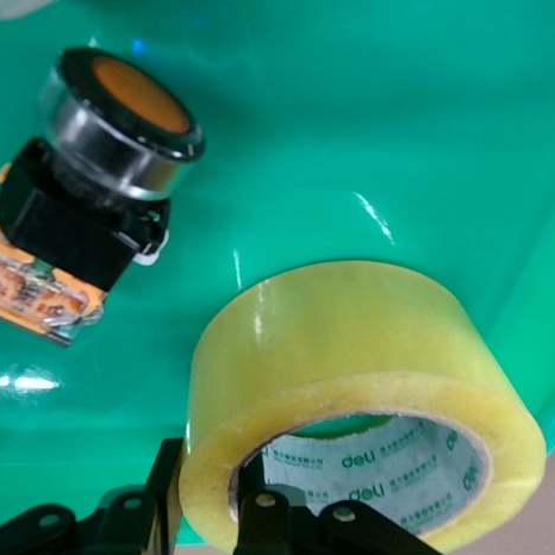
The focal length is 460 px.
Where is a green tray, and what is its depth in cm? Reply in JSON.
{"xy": [434, 137], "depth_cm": 12.4}
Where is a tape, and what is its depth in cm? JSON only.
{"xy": [347, 372], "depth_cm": 11.4}
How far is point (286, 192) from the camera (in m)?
0.131
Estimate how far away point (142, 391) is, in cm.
18.0
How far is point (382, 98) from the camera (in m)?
0.117
